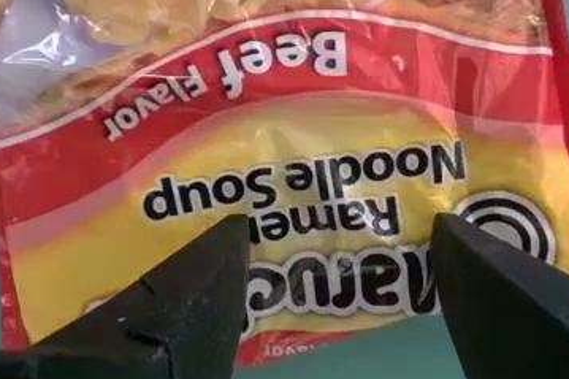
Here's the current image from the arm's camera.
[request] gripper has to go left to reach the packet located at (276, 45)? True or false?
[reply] true
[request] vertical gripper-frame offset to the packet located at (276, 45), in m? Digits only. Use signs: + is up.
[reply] 0.041
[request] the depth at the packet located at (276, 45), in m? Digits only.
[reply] 0.098
